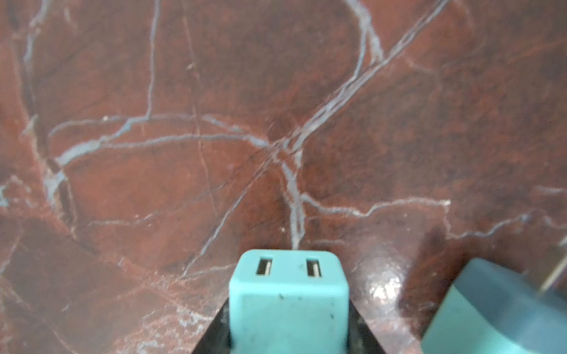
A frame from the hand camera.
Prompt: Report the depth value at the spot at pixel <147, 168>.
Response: 9 cm, roughly.

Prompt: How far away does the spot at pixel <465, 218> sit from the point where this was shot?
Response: Around 9 cm.

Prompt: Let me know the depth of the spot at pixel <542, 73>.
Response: The camera is 7 cm from the spot at pixel <542, 73>.

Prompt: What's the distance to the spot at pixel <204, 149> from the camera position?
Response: The depth is 9 cm.

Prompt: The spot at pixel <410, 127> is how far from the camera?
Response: 8 cm.

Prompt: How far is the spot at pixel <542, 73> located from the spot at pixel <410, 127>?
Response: About 4 cm.

